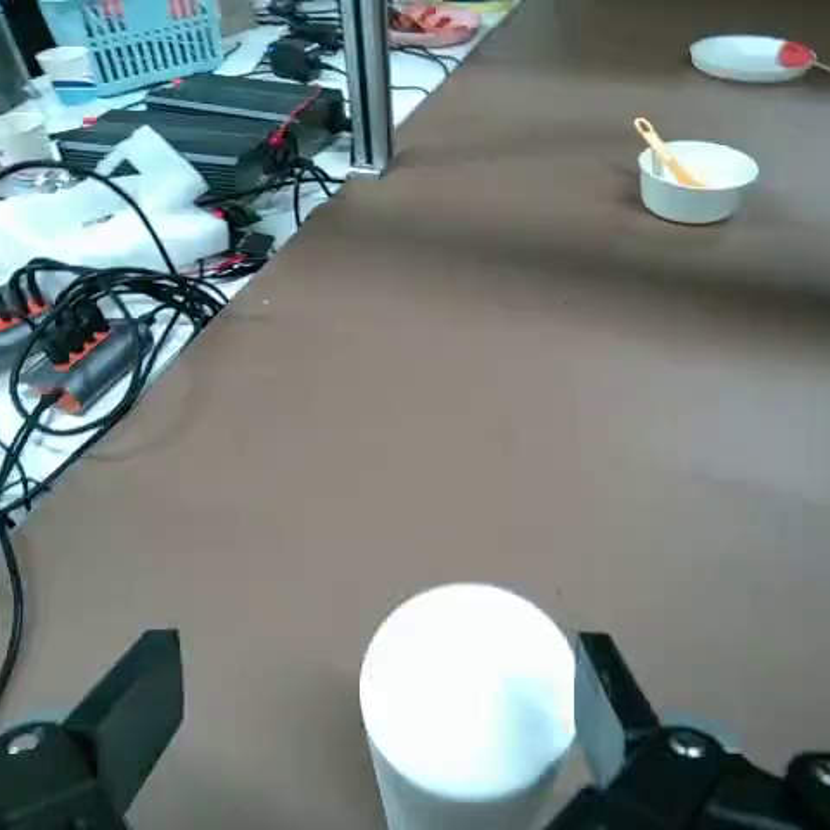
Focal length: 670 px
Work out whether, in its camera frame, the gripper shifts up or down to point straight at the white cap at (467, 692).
down
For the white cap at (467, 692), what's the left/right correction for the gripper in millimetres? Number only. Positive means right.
+21
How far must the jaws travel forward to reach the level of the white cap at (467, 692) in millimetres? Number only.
16
